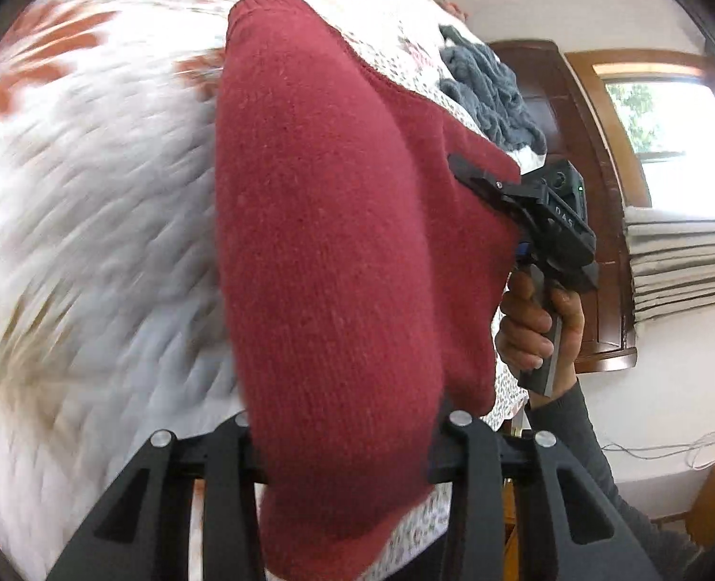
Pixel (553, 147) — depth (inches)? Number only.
40.0
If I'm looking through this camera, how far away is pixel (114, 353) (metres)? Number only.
0.105
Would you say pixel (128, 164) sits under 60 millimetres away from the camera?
No.
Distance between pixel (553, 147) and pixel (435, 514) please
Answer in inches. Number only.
57.1
